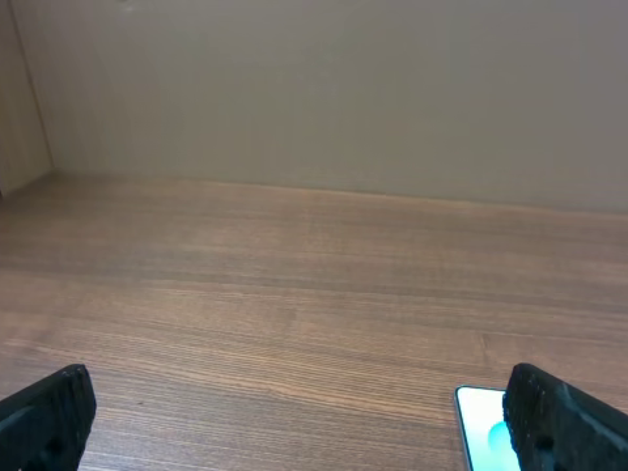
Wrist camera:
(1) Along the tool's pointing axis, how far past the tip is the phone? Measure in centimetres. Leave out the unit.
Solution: 11.9
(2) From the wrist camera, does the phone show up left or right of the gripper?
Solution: right
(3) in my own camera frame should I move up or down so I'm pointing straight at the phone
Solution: down
